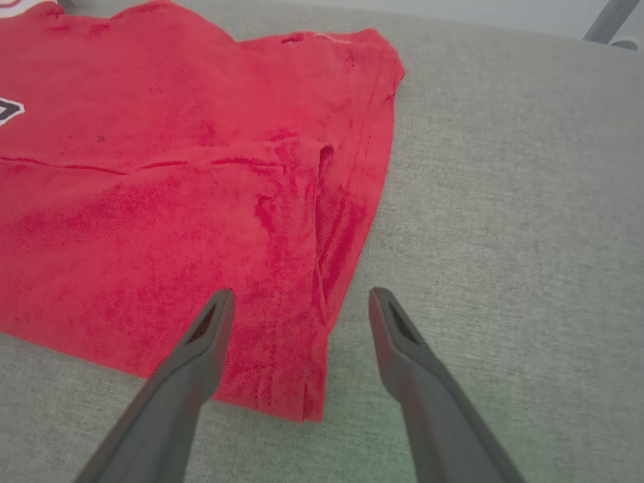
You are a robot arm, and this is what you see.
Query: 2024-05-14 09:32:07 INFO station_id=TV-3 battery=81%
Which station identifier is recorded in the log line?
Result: TV-3
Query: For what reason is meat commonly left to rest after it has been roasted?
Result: Meat is rested so that it retains more of its juices when it is carved.
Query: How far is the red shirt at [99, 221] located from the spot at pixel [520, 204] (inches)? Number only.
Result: 8.6
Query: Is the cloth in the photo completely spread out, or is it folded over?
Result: The cloth is folded over on itself.
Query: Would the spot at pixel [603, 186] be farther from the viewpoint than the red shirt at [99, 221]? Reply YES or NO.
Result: YES
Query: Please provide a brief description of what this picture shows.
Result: The picture shows a piece of red fabric lying on a grey surface, with two dark gripper fingers extending in from the bottom edge.
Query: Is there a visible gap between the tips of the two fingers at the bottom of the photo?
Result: Yes, there is a visible gap between the two tips.
